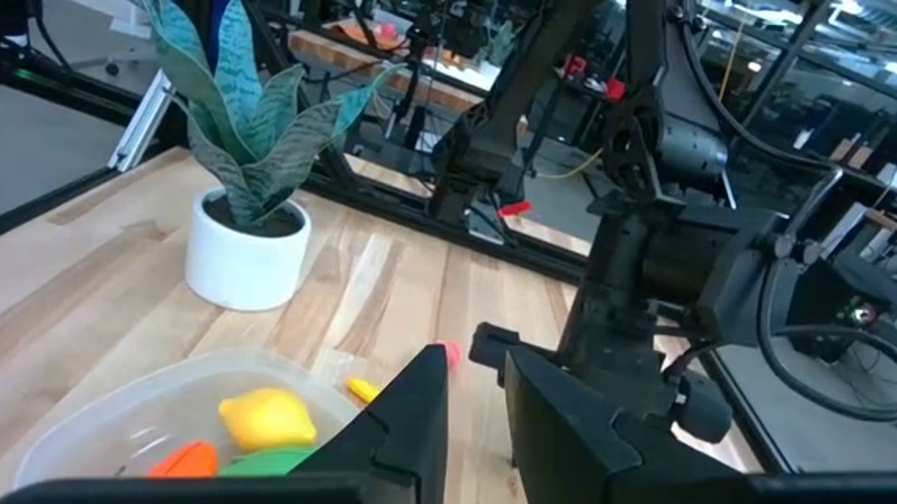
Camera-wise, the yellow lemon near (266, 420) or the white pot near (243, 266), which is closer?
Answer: The yellow lemon.
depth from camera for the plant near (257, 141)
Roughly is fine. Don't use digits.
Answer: Thirty-eight centimetres.
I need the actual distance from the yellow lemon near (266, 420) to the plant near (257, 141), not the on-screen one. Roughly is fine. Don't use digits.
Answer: Twenty centimetres.
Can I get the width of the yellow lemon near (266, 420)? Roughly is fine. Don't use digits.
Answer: Five centimetres.
